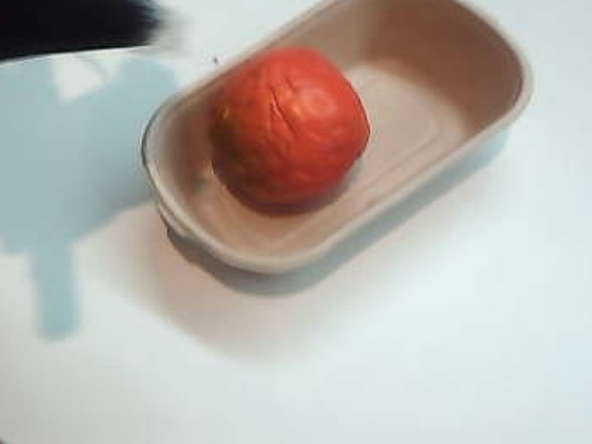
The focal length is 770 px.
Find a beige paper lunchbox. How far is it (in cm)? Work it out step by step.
Pixel: (441, 81)
Edge pixels: (171, 228), (484, 19)
Size in pixels = sqrt((484 - 171)^2 + (228 - 19)^2) = 376 px
Real size: about 19.1 cm
Depth = focal length * real size / size in pixels = 770 * 19.1 / 376 = 39.1 cm
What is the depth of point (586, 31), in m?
0.438
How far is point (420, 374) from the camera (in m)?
0.352
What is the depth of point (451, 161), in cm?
35.1
